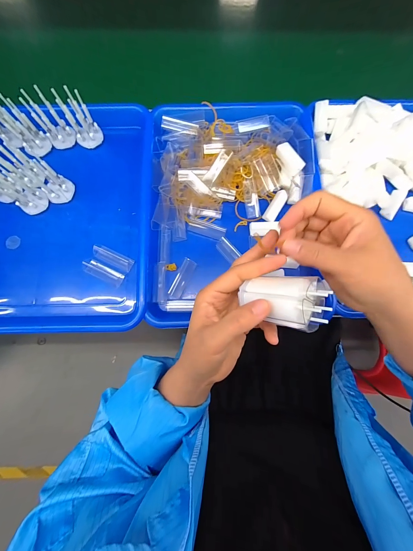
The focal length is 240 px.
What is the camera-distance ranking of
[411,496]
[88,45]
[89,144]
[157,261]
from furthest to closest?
[88,45] → [89,144] → [157,261] → [411,496]

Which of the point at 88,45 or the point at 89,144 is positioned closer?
the point at 89,144

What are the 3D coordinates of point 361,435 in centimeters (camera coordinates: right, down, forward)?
(14.9, 15.4, 22.6)

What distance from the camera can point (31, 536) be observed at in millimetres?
208

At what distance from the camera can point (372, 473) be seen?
19.3 cm

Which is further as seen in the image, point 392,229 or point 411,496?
point 392,229

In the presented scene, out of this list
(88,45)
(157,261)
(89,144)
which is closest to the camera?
(157,261)

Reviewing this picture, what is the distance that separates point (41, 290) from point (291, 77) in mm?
1673

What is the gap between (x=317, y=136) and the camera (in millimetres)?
363

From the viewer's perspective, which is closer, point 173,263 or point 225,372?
point 225,372

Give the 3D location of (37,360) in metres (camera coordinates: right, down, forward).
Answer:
(-0.800, 0.402, 1.112)

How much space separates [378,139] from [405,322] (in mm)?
297

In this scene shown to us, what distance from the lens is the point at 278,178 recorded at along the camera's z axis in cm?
34.0

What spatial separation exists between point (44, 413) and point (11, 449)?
222 millimetres

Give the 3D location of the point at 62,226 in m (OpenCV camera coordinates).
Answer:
(-0.211, -0.073, 0.346)

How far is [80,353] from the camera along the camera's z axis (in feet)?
3.958

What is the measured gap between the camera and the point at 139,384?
0.259m

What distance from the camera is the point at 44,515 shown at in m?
0.220

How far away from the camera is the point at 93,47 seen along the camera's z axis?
0.603 m

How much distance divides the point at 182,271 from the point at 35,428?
1.388 m

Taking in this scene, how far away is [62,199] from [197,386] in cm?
31.3

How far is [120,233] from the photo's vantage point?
13.60 inches

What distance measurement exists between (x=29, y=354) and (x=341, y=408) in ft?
4.214
